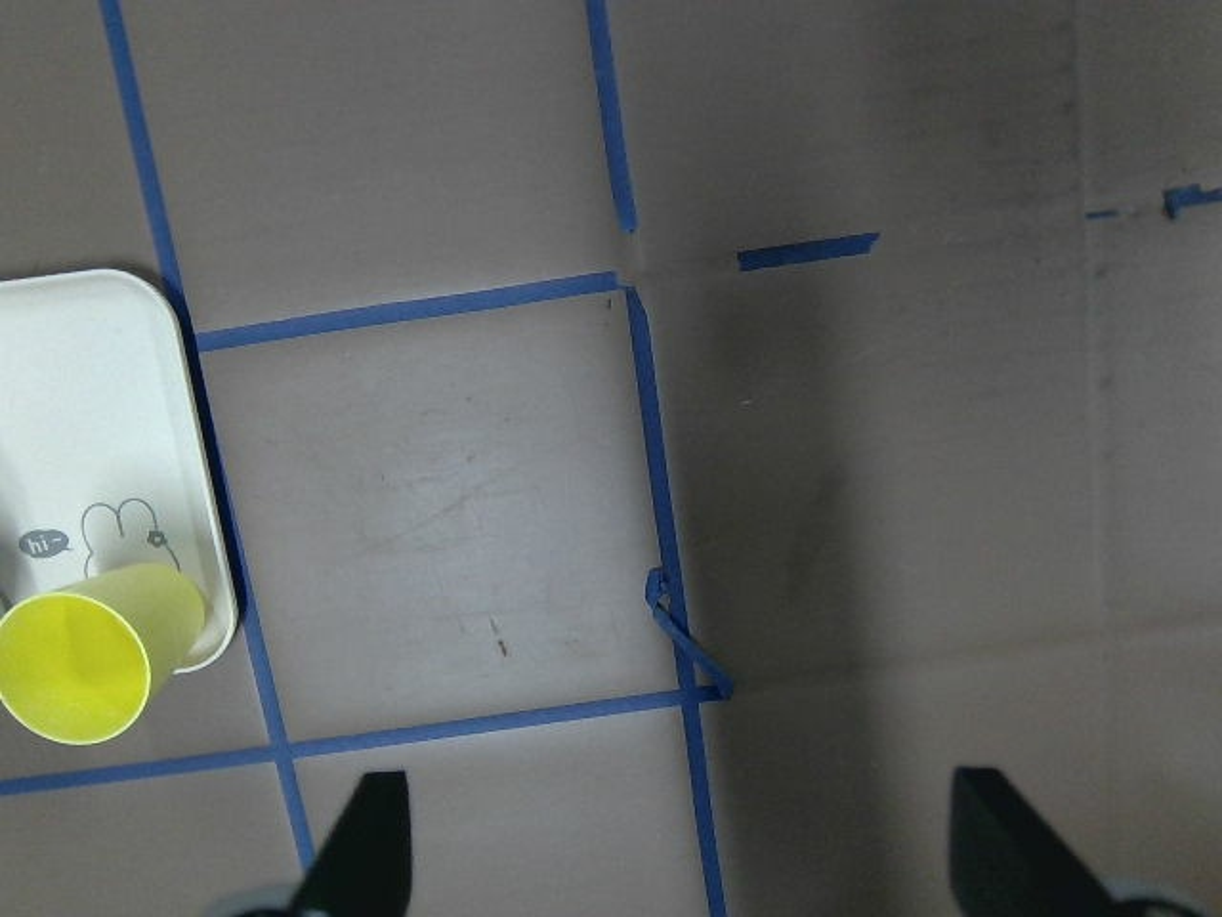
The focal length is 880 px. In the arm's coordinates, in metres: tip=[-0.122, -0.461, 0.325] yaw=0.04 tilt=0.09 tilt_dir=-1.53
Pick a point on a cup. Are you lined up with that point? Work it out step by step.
Cup: at (90, 648)
Going straight down, the gripper lands at: (638, 452)
Offset right in the image ≈ -0.294 m
Offset up in the image ≈ -0.099 m
Image right, in the arm's axes = (cos(yaw), sin(yaw)) = (cos(0.04), sin(0.04)) = (0.999, 0.040)
Image up, in the arm's axes = (-sin(yaw), cos(yaw)) = (-0.040, 0.999)
Move = offset right × image right + offset up × image up = -0.294 × (0.999, 0.040) + (-0.099) × (-0.040, 0.999) = (-0.290, -0.111) m
New position = tip + move = (-0.122, -0.461) + (-0.290, -0.111) = (-0.412, -0.572) m
Distance to move = √((-0.290)² + (-0.111)²) = 0.311 m
Lined up (within 0.02 m)? 0.311 ≥ 0.02, so no
